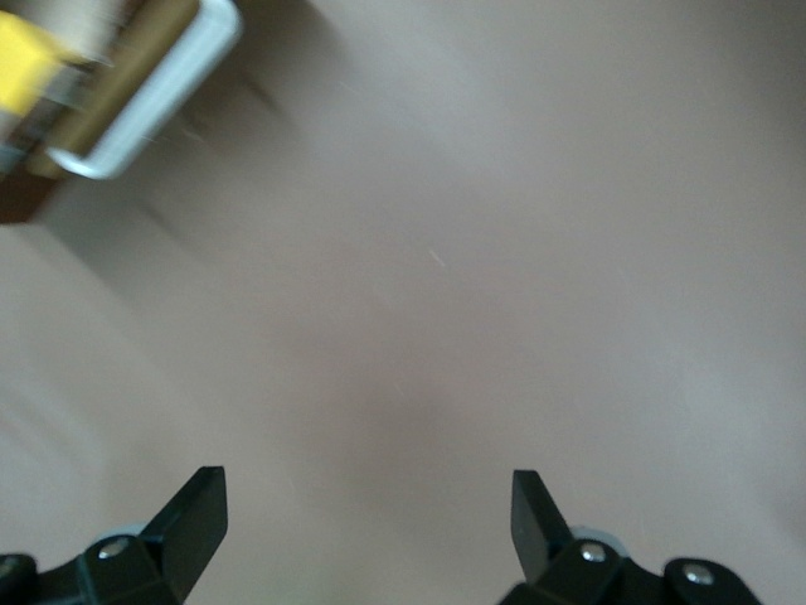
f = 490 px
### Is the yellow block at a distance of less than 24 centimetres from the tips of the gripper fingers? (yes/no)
no

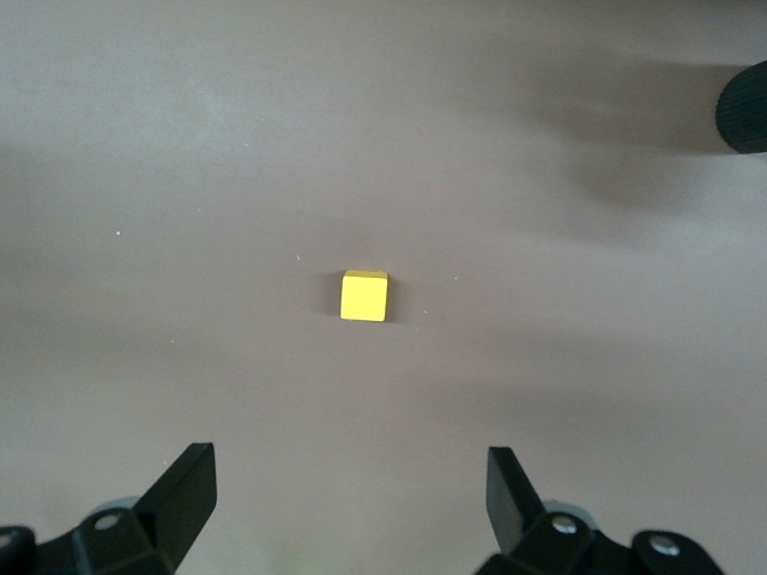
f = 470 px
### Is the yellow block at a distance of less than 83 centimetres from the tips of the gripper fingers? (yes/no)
yes

